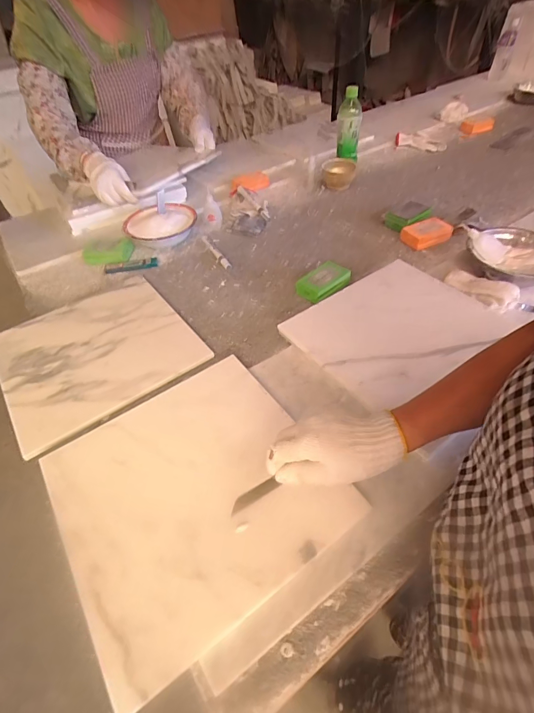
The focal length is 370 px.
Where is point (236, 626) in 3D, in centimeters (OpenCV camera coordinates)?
(-2.9, 26.2, 35.9)

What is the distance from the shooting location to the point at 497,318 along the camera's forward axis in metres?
0.603

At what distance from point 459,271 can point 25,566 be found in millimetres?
1572

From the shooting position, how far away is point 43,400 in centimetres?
56.2

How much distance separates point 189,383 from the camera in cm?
55.6

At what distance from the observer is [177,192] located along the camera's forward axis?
0.963 meters

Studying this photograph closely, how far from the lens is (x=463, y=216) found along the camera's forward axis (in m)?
0.837

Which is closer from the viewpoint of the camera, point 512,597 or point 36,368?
point 512,597

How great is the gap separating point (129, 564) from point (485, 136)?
61.41 inches

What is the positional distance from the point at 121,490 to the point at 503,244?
80.9 cm

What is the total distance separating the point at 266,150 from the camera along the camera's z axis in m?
1.231

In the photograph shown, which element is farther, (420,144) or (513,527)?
(420,144)

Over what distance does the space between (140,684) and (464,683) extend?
10.85 inches

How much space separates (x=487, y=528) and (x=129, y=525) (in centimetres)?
35.9

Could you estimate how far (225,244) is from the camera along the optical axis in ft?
2.792

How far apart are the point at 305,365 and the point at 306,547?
0.853 feet

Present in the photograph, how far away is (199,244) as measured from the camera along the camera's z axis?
0.854 metres

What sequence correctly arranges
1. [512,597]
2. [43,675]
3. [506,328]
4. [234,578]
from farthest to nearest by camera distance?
[43,675]
[506,328]
[234,578]
[512,597]

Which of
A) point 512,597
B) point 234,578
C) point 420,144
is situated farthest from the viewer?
point 420,144

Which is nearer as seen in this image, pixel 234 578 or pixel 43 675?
pixel 234 578

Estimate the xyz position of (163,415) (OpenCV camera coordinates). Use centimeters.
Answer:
(-14.7, 8.4, 52.5)

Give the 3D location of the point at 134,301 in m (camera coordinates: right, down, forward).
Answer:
(-0.260, -0.106, 0.720)

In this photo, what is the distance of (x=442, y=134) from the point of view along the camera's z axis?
4.117 feet
